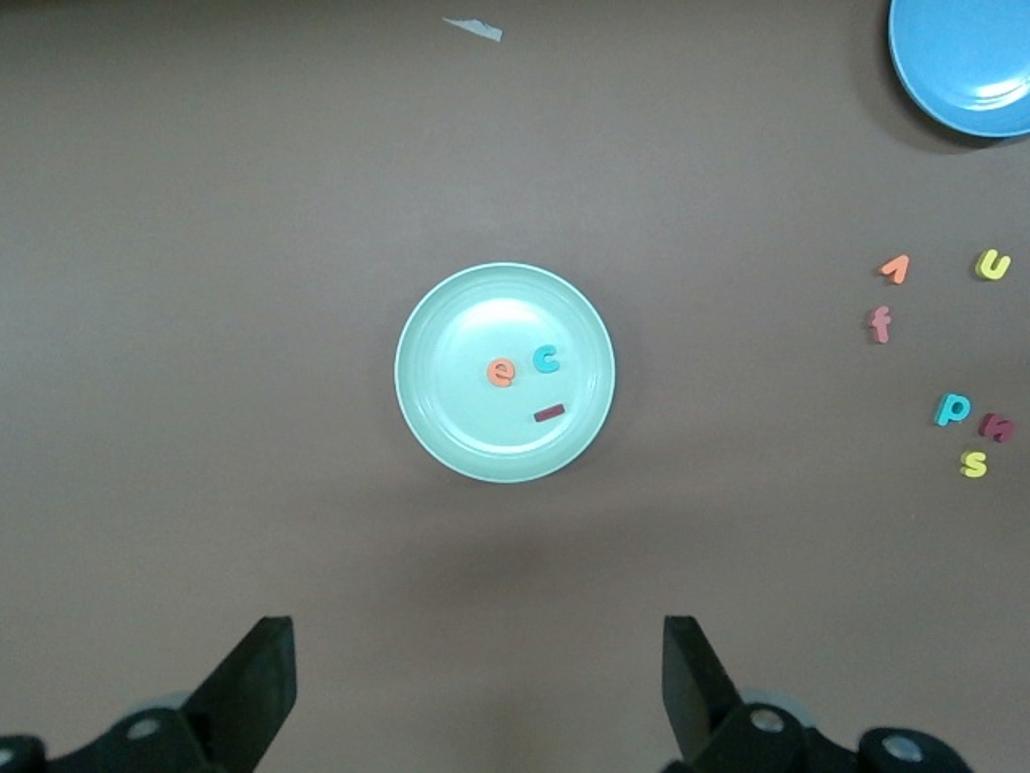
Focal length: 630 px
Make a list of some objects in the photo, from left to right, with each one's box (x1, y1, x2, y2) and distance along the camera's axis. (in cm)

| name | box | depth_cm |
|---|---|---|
| blue plate | [394, 262, 615, 483] | 57.4 |
| white tape piece | [443, 18, 502, 42] | 54.9 |
| blue letter c | [533, 345, 560, 374] | 57.4 |
| blue plate | [888, 0, 1030, 137] | 54.6 |
| blue letter p | [935, 393, 972, 427] | 58.1 |

